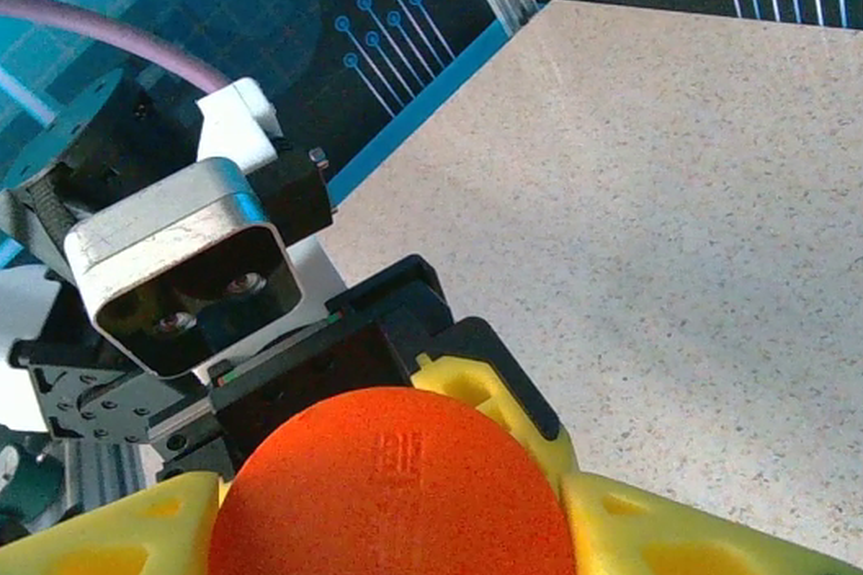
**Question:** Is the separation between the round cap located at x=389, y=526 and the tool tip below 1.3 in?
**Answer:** yes

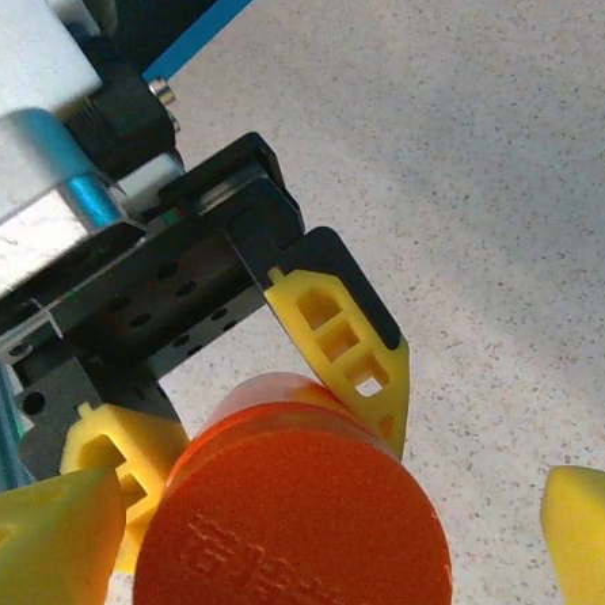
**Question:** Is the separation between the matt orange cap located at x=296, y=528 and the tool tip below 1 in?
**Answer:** yes

